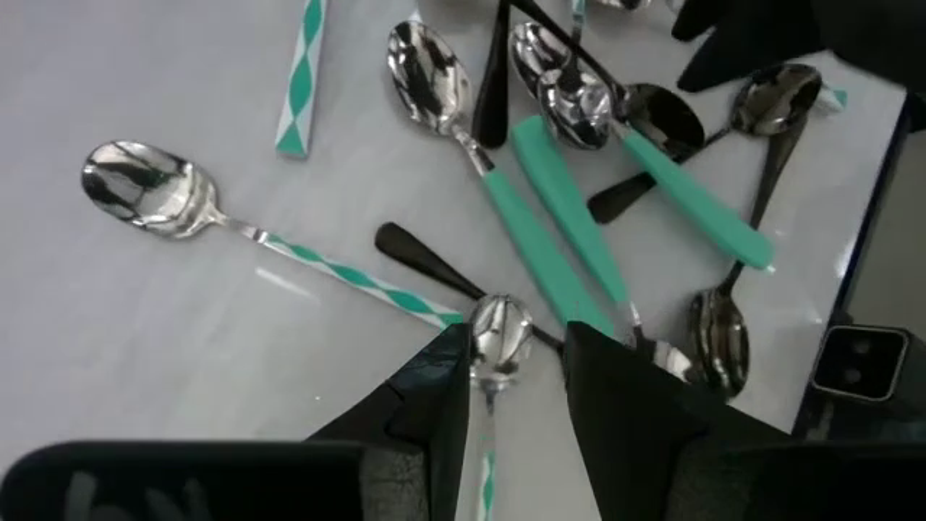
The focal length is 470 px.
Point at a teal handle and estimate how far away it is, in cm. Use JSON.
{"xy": [541, 159], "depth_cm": 24.3}
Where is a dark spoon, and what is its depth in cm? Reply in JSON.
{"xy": [397, 243], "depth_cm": 23.5}
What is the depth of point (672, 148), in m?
0.264
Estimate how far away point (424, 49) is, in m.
0.230
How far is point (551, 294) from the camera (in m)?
0.243
